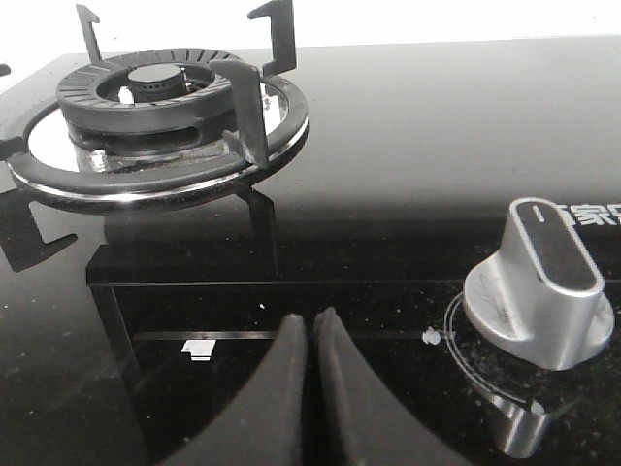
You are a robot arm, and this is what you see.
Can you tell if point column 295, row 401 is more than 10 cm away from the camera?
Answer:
No
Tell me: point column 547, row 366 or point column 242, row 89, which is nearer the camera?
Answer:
Point column 547, row 366
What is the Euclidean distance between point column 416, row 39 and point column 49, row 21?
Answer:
41.5 cm
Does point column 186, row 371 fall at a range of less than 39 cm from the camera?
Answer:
Yes
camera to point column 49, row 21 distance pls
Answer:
53.7 cm
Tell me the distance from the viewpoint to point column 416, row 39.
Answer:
56.3 cm
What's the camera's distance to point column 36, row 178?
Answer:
26.1 cm
